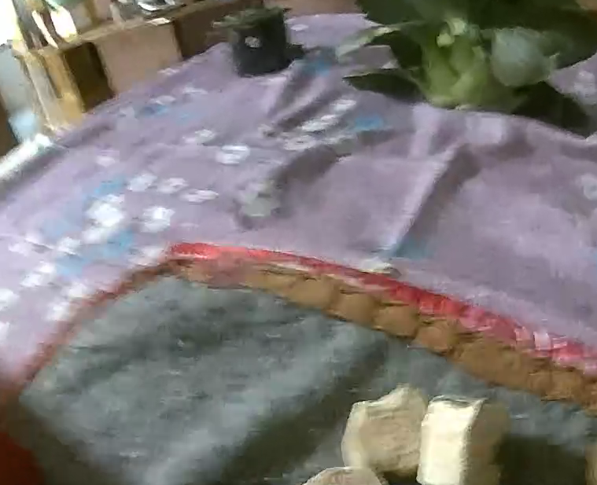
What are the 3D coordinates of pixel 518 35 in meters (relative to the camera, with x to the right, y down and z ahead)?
(0.116, -0.123, 0.234)

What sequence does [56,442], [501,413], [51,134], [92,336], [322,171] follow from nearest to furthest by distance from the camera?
[501,413], [56,442], [92,336], [322,171], [51,134]

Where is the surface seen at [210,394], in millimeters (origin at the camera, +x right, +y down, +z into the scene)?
(-29, 48, 150)

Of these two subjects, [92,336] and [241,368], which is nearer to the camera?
[241,368]

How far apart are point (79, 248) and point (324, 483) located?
21.3cm

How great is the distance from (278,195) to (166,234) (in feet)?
0.199

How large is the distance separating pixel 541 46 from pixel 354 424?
8.76 inches

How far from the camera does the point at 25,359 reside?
7.70 inches

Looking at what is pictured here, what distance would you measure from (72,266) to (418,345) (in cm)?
19.2

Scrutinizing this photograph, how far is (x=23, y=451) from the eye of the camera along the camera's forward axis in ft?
0.424

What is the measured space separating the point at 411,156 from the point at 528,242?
9.5cm

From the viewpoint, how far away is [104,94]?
6.630ft

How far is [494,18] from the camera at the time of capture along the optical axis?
0.828 ft

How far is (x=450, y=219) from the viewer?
0.209 meters

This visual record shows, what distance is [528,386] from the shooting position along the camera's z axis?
0.417 ft

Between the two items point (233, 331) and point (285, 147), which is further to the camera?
point (285, 147)

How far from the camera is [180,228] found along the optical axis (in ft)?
0.809

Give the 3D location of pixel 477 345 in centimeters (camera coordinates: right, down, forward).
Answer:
(5.5, 3.0, 14.1)

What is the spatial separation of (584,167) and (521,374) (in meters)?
0.159

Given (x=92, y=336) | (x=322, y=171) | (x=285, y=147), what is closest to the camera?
(x=92, y=336)

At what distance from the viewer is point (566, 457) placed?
0.108 m

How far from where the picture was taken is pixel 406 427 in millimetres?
114

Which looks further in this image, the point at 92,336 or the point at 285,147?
the point at 285,147
